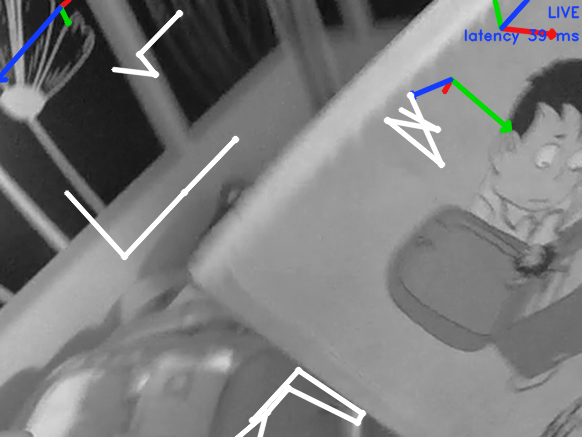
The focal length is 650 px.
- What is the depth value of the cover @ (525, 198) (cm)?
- Estimated at 17.0 cm.
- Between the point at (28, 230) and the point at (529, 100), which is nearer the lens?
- The point at (529, 100) is closest.
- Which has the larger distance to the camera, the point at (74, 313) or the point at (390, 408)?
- The point at (74, 313) is the farther one.
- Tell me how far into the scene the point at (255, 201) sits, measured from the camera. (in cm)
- It's about 15.3 cm away.
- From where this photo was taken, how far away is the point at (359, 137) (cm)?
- 14.7 cm, roughly.
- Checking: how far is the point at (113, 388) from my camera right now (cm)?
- The camera is 52.1 cm from the point at (113, 388).
